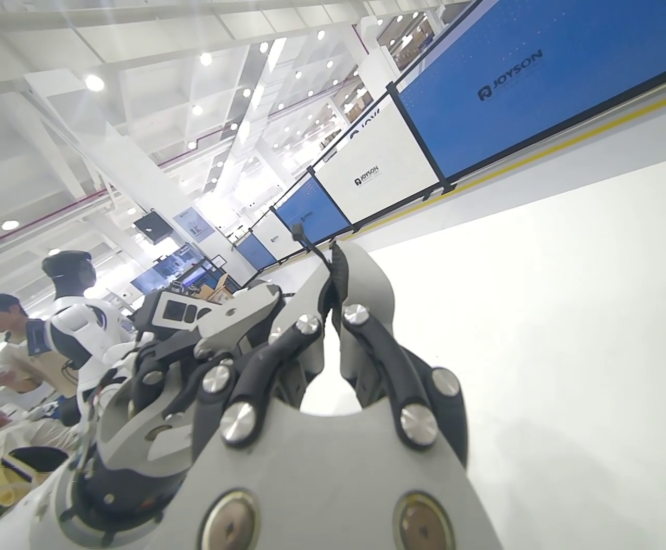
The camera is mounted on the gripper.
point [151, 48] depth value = 4.83 meters
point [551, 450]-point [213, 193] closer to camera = Point [551, 450]
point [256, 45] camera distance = 6.48 meters
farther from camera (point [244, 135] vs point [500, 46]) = Point [244, 135]
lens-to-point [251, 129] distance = 7.15 meters
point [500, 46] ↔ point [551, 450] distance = 2.29 meters
